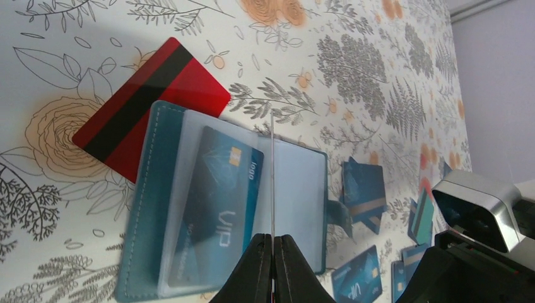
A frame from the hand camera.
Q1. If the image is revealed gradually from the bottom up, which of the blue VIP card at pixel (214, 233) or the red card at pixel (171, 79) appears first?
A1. the blue VIP card

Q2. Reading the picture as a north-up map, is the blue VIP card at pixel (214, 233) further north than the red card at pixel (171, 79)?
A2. no

